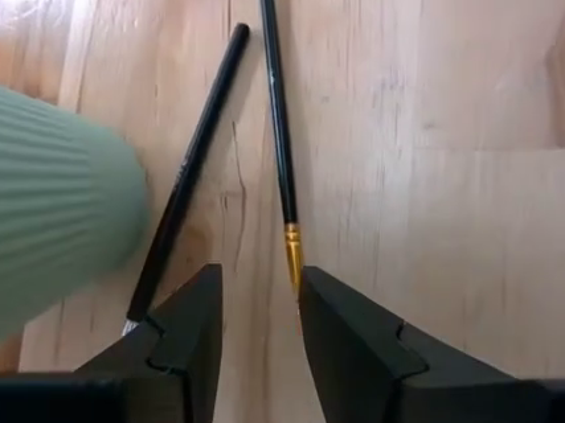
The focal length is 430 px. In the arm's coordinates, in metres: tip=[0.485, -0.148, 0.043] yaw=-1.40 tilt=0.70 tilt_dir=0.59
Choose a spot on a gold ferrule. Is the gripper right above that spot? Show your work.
Gold ferrule: pixel (293, 231)
Where the gripper would land: (279, 300)
Gap right in the picture ≈ 0.006 m
Gap up in the picture ≈ 0.019 m
Picture right, in the arm's axes = (cos(yaw), sin(yaw)) = (cos(-1.40), sin(-1.40)) = (0.170, -0.985)
Picture up, in the arm's axes = (-sin(yaw), cos(yaw)) = (0.985, 0.170)
Move = gap right × picture right + gap up × picture up = 0.006 × (0.170, -0.985) + 0.019 × (0.985, 0.170) = (0.020, -0.003) m
Goal = tip + move = (0.485, -0.148) + (0.020, -0.003) = (0.505, -0.151) m
Distance to move = √(0.020² + (-0.003)²) = 0.02022 m
Lined up (within 0.02 m)? 0.02022 ≥ 0.02, so no
